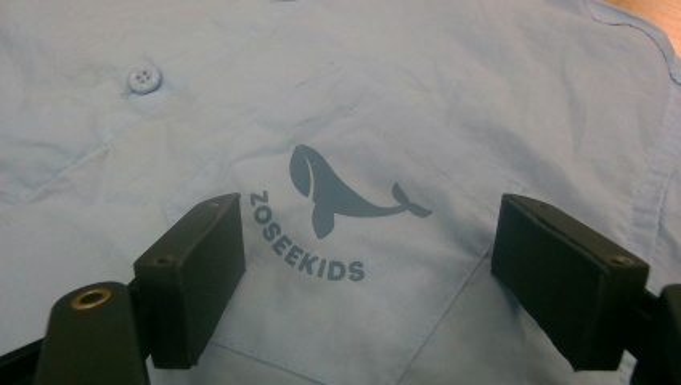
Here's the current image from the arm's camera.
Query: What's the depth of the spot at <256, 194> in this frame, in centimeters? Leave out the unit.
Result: 10.8
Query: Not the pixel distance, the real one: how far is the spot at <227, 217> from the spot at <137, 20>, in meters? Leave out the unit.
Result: 0.123
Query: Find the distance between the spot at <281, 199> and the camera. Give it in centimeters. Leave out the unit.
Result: 10.7
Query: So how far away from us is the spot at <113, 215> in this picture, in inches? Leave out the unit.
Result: 4.1
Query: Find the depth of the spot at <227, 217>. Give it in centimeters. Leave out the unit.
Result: 7.9
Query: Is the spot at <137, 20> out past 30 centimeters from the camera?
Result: No
